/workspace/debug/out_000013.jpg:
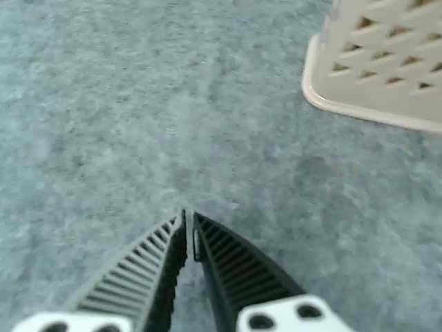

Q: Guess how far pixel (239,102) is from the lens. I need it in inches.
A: 8.7 in.
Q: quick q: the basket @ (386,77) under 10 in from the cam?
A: Yes.
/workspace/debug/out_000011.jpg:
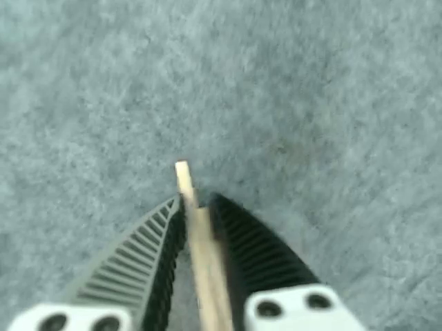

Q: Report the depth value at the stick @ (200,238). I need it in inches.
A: 4.9 in.
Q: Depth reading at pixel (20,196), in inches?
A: 4.6 in.
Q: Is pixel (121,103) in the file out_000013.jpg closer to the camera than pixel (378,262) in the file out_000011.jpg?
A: No.
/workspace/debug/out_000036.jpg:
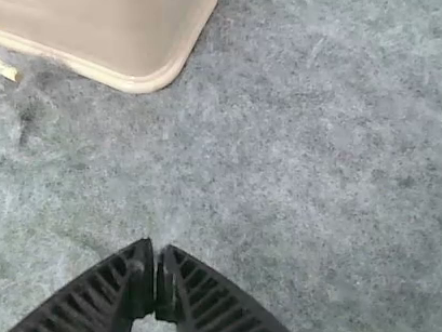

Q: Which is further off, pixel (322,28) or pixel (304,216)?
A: Pixel (322,28).
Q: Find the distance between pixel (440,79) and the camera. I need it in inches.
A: 8.0 in.
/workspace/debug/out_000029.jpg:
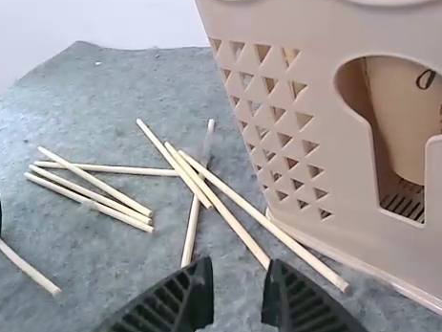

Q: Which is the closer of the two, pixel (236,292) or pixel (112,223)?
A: Pixel (236,292).
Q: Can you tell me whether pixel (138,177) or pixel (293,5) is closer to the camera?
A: Pixel (293,5).
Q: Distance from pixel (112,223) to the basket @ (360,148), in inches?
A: 8.4 in.
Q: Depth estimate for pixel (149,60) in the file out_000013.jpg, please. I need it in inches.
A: 9.4 in.
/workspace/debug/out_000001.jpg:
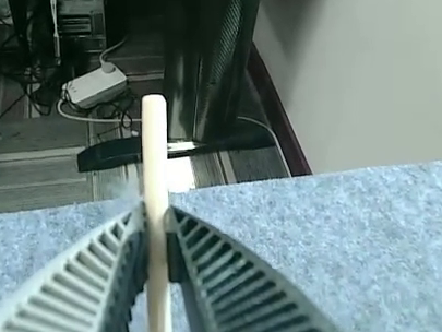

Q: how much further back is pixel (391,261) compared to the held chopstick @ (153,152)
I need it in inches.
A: 7.1 in.
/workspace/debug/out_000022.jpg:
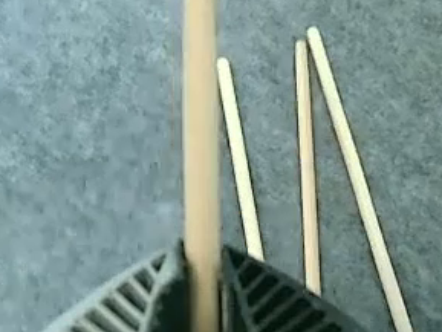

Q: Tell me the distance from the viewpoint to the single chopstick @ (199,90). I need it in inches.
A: 5.2 in.
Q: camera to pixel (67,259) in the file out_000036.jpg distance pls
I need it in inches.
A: 6.6 in.
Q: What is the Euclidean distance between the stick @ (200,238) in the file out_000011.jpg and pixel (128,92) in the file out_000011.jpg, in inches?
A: 2.6 in.
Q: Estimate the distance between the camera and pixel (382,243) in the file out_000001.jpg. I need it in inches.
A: 12.4 in.
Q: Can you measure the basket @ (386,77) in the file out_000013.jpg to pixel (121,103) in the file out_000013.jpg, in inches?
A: 6.8 in.
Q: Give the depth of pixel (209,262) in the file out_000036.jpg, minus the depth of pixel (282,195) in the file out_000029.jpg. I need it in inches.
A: -3.3 in.
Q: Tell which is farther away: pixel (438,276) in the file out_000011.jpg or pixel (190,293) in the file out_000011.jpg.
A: Pixel (438,276) in the file out_000011.jpg.
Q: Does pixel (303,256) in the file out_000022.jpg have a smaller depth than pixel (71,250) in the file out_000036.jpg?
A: No.
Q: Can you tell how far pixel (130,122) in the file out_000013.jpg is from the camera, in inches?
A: 8.4 in.
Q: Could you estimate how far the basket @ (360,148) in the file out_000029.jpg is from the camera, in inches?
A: 7.1 in.
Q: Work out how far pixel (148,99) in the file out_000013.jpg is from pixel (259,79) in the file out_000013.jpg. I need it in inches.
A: 3.2 in.
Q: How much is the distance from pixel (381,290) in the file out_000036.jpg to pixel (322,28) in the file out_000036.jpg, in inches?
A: 4.4 in.
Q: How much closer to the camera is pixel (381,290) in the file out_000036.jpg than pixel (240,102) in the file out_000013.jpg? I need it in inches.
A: 2.1 in.
